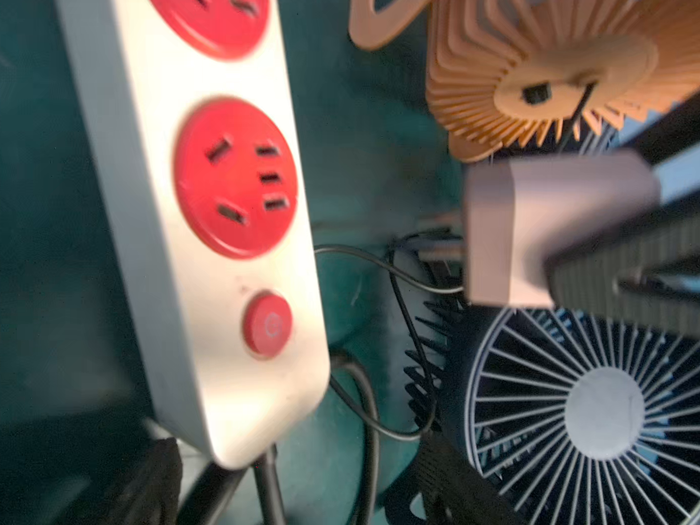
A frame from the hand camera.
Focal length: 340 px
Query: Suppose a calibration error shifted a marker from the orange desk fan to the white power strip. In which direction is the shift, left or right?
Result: left
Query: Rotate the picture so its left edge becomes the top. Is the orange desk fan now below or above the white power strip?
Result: below
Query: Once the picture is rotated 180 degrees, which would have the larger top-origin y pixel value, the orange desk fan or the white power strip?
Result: the orange desk fan
